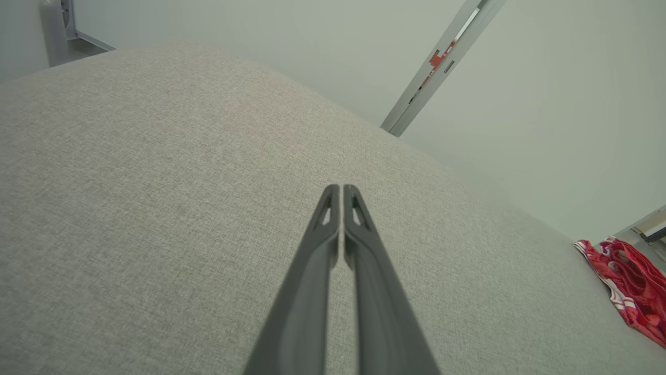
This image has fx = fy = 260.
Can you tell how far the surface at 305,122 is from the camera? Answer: Roughly 0.342 m from the viewpoint.
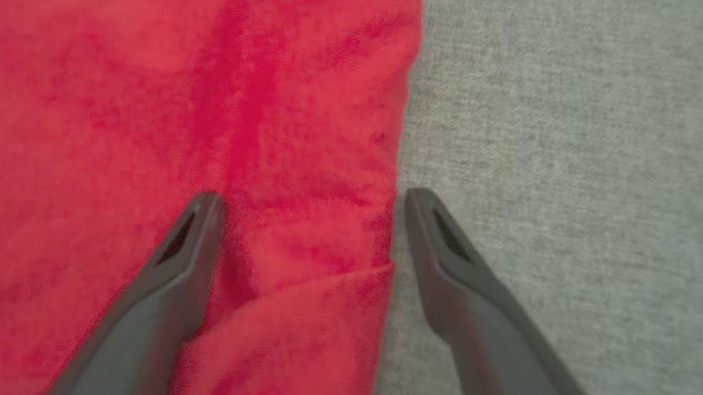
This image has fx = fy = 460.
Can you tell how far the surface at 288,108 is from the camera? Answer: Roughly 0.103 m from the viewpoint.
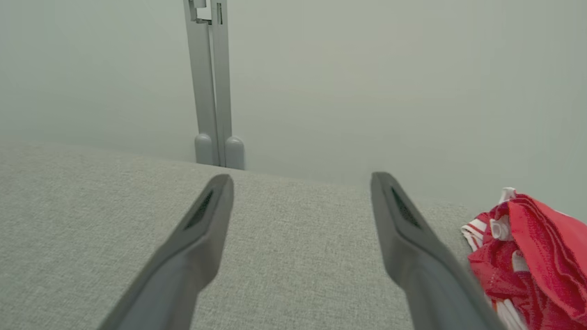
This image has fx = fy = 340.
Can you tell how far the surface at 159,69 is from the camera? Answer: Roughly 0.663 m from the viewpoint.
